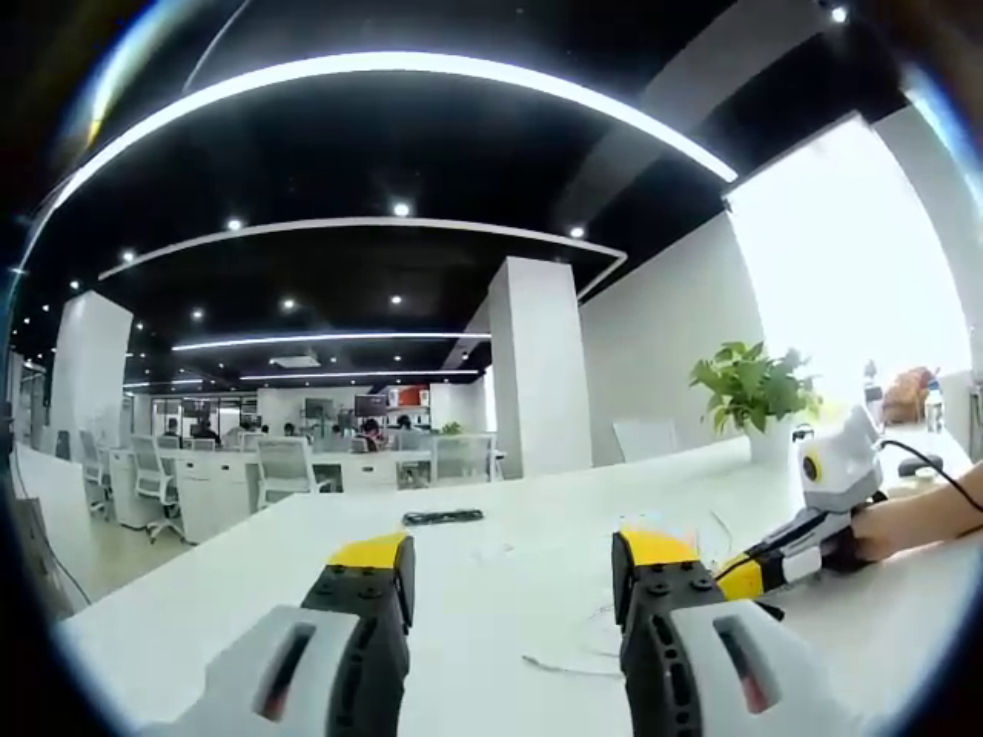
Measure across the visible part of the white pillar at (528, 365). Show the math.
Real size ~ 86.3 cm
Opposite edges: (496, 368), (583, 362)
Size in pixels = sqrt((583 - 496)**2 + (368 - 362)**2) = 87 px
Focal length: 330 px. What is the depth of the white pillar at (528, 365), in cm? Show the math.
Distance from the camera = focal length * real size / size in pixels = 330 * 86.3 / 87 = 327.3 cm
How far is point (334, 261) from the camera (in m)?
2.892
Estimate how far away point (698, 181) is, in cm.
193.7
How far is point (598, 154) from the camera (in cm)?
186.9
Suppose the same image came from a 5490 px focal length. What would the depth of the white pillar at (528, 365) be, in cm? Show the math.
Distance from the camera = focal length * real size / size in pixels = 5490 * 86.3 / 87 = 5445.8 cm
